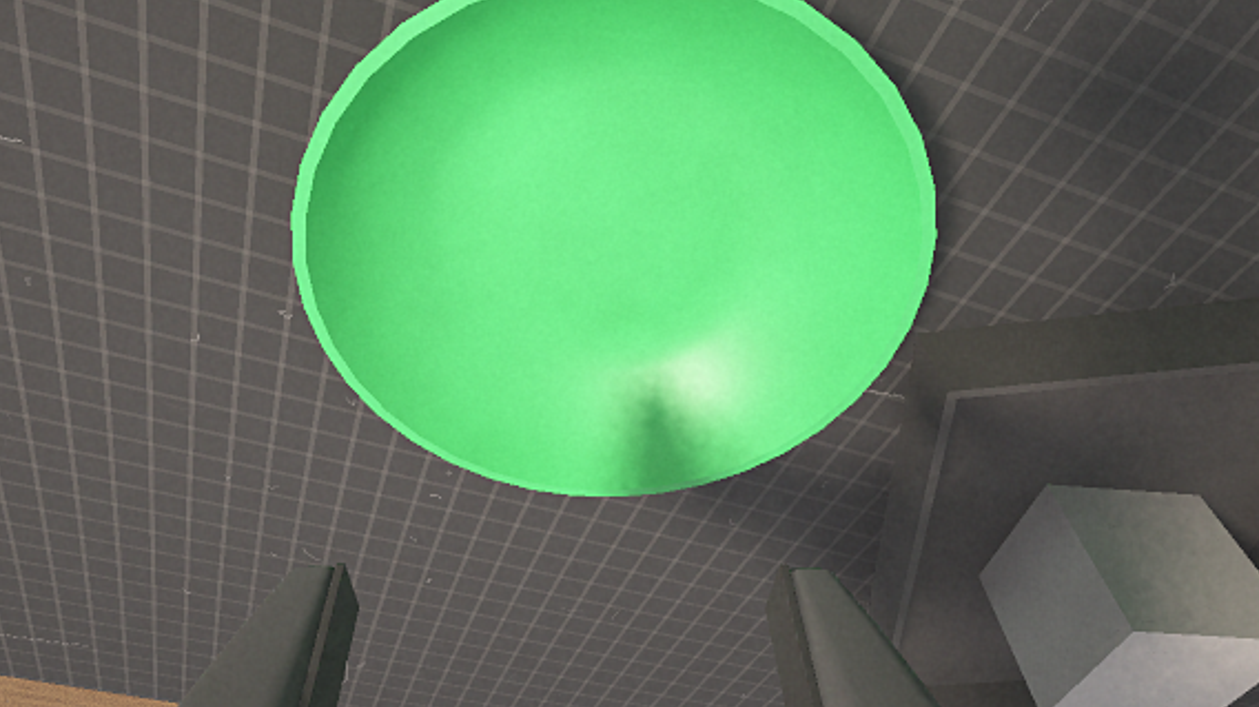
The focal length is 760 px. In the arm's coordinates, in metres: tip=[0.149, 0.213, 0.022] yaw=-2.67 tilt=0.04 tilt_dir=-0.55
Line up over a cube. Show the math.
Cube: pixel (1133, 608)
Where the gripper would land: (574, 202)
Offset right in the image ≈ 0.172 m
Offset up in the image ≈ -0.109 m
Image right, in the arm's axes = (cos(yaw), sin(yaw)) = (cos(-2.67), sin(-2.67)) = (-0.891, -0.454)
Image up, in the arm's axes = (-sin(yaw), cos(yaw)) = (0.454, -0.891)
Move = offset right · image right + offset up · image up = 0.172 · (-0.891, -0.454) + (-0.109) · (0.454, -0.891) = (-0.203, 0.019) m
Goal = tip + move = (0.149, 0.213) + (-0.203, 0.019) = (-0.054, 0.232) m
Distance to move = √((-0.203)² + 0.019²) = 0.204 m
Lined up before moving (within 0.02 m)? 0.204 ≥ 0.02, so no
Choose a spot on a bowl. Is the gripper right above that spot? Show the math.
Bowl: pixel (612, 224)
Where the gripper would land: (574, 202)
Offset right in the image ≈ 0.010 m
Offset up in the image ≈ -0.006 m
Image right, in the arm's axes = (cos(yaw), sin(yaw)) = (cos(-2.67), sin(-2.67)) = (-0.891, -0.454)
Image up, in the arm's axes = (-sin(yaw), cos(yaw)) = (0.454, -0.891)
Move = offset right · image right + offset up · image up = 0.010 · (-0.891, -0.454) + (-0.006) · (0.454, -0.891) = (-0.012, 0.001) m
Goal = tip + move = (0.149, 0.213) + (-0.012, 0.001) = (0.137, 0.214) m
Distance to move = √((-0.012)² + 0.001²) = 0.012 m
Lined up (within 0.02 m)? 0.012 < 0.02, so yes
